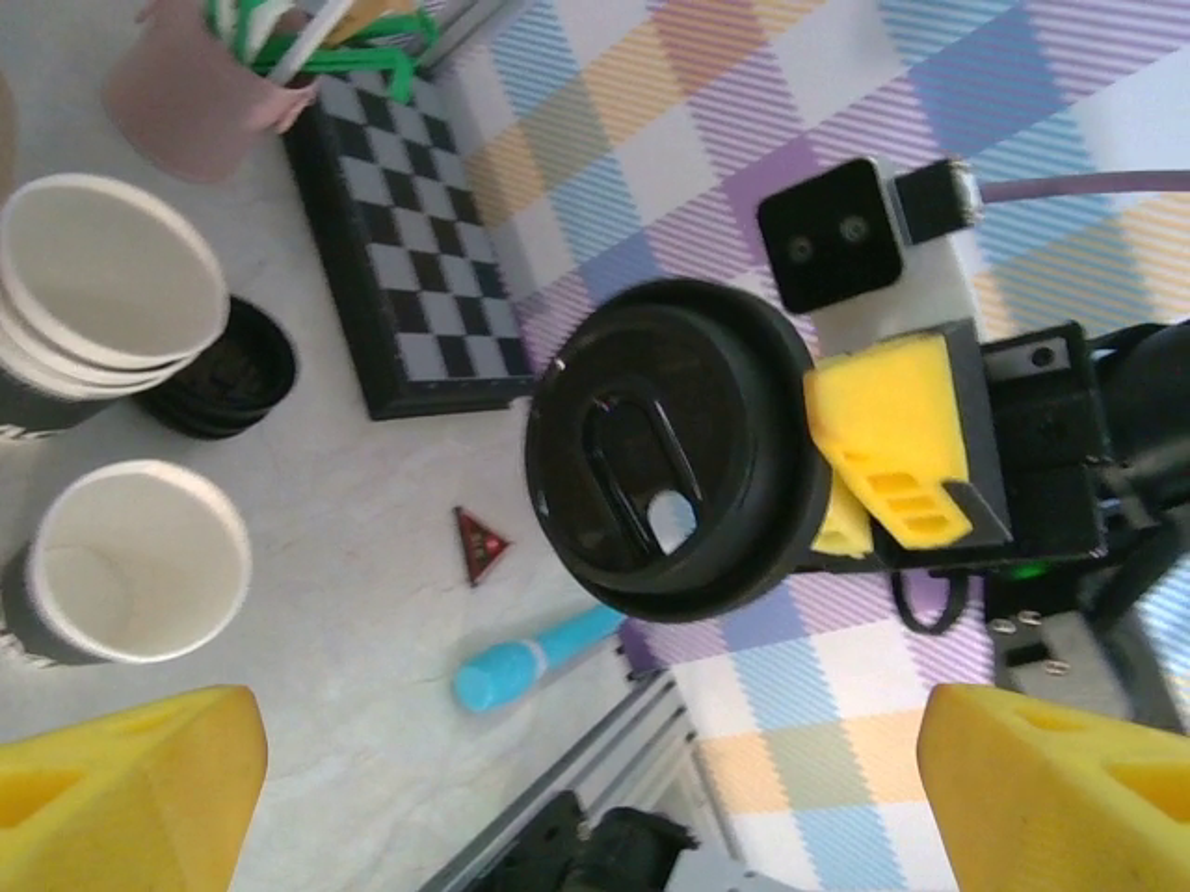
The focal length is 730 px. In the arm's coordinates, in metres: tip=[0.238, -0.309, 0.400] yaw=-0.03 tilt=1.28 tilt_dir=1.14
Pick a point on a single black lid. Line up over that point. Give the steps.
Single black lid: pixel (653, 465)
Where the gripper would land: left of the image
Gap right in the image ≈ 0.051 m
Gap up in the image ≈ 0.075 m
Image right, in the arm's axes = (cos(yaw), sin(yaw)) = (cos(-0.03), sin(-0.03)) = (1.000, -0.030)
Image up, in the arm's axes = (-sin(yaw), cos(yaw)) = (0.030, 1.000)
Move = gap right · image right + gap up · image up = 0.051 · (1.000, -0.030) + 0.075 · (0.030, 1.000) = (0.053, 0.073) m
New position = tip + move = (0.238, -0.309) + (0.053, 0.073) = (0.291, -0.236) m
Length of the move = √(0.053² + 0.073²) = 0.090 m
Lined up already (within 0.02 m)? 0.090 ≥ 0.02, so no
